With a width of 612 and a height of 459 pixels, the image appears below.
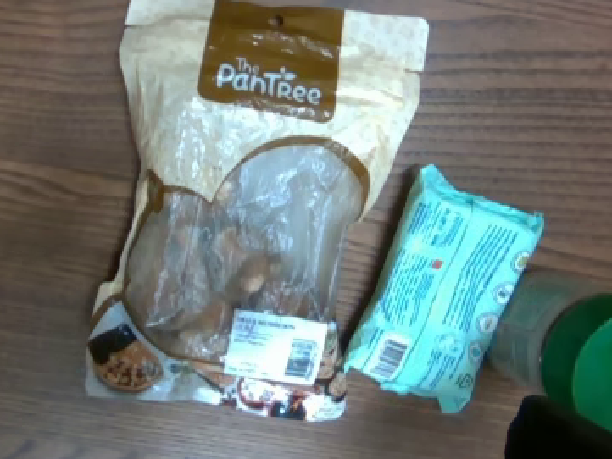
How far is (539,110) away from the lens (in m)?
0.338

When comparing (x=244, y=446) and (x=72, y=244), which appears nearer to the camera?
(x=72, y=244)

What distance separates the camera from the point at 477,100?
33.0 centimetres

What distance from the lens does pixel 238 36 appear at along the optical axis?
27.8cm

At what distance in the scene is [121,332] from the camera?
282 mm

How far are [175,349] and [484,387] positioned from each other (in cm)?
19.1

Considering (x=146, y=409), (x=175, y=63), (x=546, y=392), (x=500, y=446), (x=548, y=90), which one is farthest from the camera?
(x=500, y=446)

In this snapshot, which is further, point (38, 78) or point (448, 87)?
point (448, 87)

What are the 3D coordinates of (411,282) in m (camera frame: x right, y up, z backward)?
(0.055, -0.028, -0.309)

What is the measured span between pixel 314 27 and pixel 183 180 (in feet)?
0.348

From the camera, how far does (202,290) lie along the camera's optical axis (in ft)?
0.914

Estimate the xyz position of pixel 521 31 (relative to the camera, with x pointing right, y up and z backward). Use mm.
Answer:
(118, 111, -330)

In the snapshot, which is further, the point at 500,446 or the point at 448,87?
the point at 500,446

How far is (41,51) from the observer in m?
0.277

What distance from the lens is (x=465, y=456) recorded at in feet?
1.175

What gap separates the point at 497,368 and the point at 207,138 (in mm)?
211

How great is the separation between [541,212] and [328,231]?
0.137 metres

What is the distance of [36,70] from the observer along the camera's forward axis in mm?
278

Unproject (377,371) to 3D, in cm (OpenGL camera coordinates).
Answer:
(3.8, -7.9, -31.6)

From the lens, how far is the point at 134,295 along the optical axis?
0.910 ft

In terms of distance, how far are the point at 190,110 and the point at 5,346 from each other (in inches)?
6.81

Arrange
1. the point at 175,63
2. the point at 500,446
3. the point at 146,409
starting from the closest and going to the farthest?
the point at 175,63 < the point at 146,409 < the point at 500,446

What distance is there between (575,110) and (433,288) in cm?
13.4
